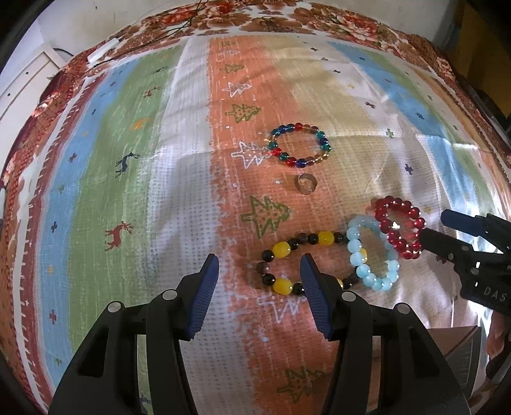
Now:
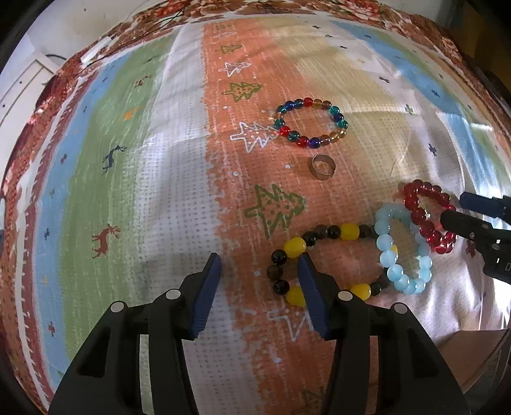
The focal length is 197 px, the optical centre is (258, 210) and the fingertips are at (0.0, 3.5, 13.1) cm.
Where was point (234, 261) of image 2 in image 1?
[231, 254]
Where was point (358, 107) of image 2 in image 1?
[342, 131]
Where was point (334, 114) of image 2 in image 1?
[320, 138]
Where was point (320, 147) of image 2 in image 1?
[306, 167]
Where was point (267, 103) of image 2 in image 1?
[263, 126]
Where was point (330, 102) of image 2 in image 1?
[317, 127]
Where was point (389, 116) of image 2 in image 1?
[369, 140]
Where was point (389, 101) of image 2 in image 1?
[371, 126]
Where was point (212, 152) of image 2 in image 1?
[215, 166]
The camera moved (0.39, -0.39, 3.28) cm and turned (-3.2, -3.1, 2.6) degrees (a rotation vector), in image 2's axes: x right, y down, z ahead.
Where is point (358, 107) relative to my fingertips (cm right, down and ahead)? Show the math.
In image 1: (342, 131)
Lens distortion: too large to triangulate
Depth by eye: about 16.4 cm
Right of the camera: about 10.4 cm
Down from the camera: about -10.7 cm
Offset = (right, down, depth) - fingertips = (10.4, -10.7, 16.4) - (0.0, 3.5, 13.1) = (10.4, -14.2, 3.3) cm
If I closed now, would that point be between the fingertips? no
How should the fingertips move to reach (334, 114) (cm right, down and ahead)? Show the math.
In image 1: (320, 138)
Lens distortion: too large to triangulate
Depth by eye: about 15.8 cm
Right of the camera: about 7.1 cm
Down from the camera: about -9.0 cm
Offset = (right, down, depth) - fingertips = (7.1, -9.0, 15.8) - (0.0, 3.5, 13.1) = (7.1, -12.5, 2.7) cm
If I closed now, would that point be between the fingertips? no
